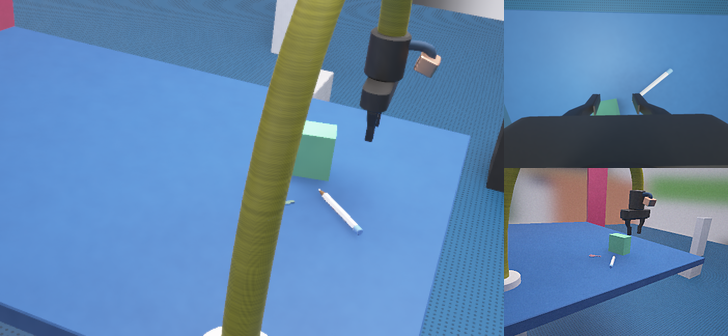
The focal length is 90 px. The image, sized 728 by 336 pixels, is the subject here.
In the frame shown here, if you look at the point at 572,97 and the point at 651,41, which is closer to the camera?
the point at 651,41

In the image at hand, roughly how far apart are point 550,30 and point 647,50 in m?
0.22

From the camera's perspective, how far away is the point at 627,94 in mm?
227

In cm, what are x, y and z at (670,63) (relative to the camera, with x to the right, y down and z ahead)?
(12.8, -4.9, 20.1)

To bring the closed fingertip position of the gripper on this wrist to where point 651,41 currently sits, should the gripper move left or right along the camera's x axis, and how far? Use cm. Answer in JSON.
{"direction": "right", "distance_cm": 7.7}

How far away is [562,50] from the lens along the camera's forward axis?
0.20 m

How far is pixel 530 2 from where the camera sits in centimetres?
78.5

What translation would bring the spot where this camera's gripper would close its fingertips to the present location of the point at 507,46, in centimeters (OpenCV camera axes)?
(-25.3, -10.6, 8.1)

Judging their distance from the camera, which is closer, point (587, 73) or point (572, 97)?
point (587, 73)

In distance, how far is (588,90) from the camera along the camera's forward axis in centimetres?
22.7

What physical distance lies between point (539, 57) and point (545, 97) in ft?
0.35

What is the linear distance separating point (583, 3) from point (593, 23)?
88.6 cm

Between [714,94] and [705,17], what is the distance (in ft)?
0.60

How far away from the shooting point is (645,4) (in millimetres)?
768

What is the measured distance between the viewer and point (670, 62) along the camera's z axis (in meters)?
0.20

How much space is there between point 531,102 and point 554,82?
9.7 cm

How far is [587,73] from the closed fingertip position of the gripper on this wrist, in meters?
0.13

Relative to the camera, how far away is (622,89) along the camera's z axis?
22.3 centimetres

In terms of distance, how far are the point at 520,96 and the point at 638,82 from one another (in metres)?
0.33

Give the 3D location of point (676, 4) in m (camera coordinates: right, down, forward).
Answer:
(0.539, -0.705, 0.764)

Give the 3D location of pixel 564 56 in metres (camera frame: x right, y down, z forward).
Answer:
(-0.123, -0.066, 0.203)

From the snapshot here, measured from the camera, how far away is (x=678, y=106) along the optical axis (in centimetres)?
23.3

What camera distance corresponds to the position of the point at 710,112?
9.31 inches
